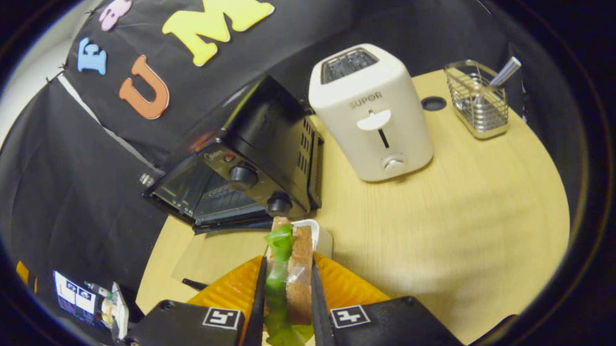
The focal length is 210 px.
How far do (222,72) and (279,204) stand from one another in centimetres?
60.1

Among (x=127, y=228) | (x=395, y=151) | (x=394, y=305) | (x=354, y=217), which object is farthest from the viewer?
(x=127, y=228)

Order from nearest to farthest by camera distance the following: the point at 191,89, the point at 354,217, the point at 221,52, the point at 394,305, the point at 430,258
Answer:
the point at 394,305, the point at 430,258, the point at 354,217, the point at 221,52, the point at 191,89

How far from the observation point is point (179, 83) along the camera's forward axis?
0.59 m

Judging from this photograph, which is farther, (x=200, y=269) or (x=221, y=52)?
(x=221, y=52)

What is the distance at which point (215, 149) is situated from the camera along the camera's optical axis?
19.2 centimetres

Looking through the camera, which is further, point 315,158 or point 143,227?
point 143,227

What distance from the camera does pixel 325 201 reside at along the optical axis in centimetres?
33.8

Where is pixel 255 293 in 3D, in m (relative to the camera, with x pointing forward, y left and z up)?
(0.084, 0.025, -0.071)

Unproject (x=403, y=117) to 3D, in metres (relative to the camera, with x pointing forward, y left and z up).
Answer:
(0.209, -0.114, 0.073)

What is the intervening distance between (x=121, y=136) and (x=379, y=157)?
135.0 cm

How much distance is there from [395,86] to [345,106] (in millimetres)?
63

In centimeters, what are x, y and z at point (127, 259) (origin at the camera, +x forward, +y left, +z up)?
(75.2, 111.5, -63.3)

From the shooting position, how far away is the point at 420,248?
202 millimetres

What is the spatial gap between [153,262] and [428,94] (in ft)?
3.50

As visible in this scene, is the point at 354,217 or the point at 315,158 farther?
the point at 315,158

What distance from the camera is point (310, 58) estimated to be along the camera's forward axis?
1.666ft

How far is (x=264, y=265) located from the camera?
0.12m

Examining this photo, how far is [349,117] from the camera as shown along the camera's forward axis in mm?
213

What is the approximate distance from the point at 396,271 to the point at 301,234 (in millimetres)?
151

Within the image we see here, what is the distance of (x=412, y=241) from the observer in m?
0.22

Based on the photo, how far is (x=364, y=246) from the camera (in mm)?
246
